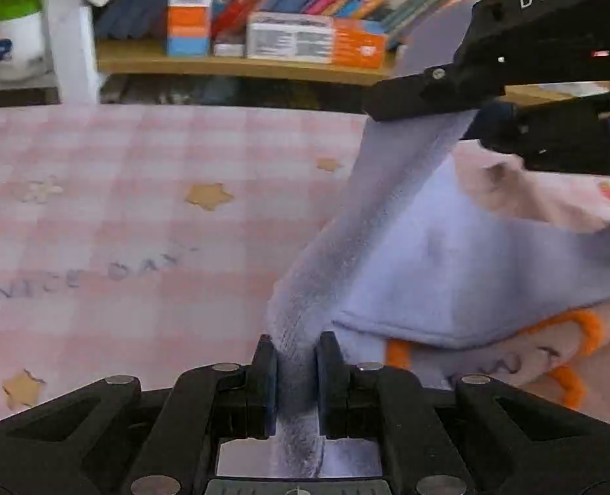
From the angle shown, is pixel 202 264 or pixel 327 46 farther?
pixel 327 46

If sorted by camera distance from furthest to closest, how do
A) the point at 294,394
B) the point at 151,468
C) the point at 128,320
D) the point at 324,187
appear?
the point at 324,187 → the point at 128,320 → the point at 294,394 → the point at 151,468

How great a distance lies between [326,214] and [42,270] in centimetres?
20.5

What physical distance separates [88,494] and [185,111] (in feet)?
1.476

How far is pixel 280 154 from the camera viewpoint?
1.369 feet

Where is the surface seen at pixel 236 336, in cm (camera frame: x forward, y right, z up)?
(27.0, -3.8, -5.0)

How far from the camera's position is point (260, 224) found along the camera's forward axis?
345mm

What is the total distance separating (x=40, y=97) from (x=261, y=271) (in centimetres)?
40.1

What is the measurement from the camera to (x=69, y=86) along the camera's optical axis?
449 millimetres

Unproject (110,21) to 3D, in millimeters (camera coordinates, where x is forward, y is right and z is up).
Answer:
(485, -221, 256)

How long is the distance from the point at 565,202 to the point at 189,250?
1.076 feet

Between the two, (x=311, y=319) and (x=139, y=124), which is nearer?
(x=311, y=319)

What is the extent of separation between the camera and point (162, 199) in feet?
1.169

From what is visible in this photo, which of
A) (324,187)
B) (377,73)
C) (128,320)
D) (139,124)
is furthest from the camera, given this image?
(377,73)

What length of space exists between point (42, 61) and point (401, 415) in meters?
0.581

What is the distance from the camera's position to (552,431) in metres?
0.074

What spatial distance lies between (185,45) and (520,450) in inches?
19.27

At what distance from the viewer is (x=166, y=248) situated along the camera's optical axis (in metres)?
0.318

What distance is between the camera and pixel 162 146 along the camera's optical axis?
0.411 meters

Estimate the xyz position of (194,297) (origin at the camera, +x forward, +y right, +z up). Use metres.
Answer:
(0.288, -0.066, -0.030)

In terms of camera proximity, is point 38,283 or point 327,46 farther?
point 327,46

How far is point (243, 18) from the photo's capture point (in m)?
0.491

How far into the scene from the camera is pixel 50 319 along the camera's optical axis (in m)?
0.262
